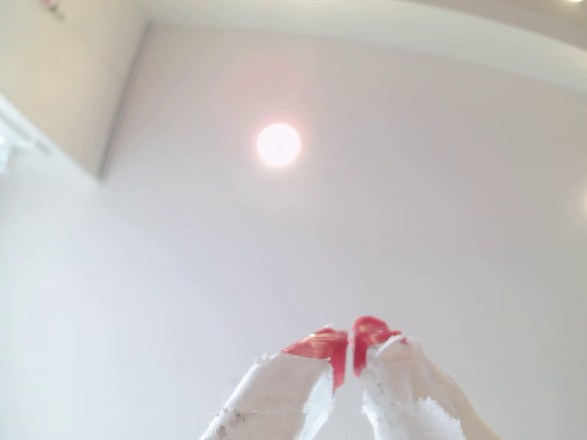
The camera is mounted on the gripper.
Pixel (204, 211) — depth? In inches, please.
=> Approximately 46.0 inches.
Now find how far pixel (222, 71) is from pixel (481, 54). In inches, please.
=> Approximately 26.9 inches.
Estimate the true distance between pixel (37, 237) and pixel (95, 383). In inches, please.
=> Approximately 16.1 inches.
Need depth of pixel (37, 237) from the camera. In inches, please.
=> Approximately 46.0 inches.
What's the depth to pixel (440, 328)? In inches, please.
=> Approximately 43.8 inches.
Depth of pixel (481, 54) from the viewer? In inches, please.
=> Approximately 46.6 inches.
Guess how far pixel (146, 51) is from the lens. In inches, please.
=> Approximately 49.4 inches.
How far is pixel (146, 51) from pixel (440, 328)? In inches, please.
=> Approximately 41.1 inches.
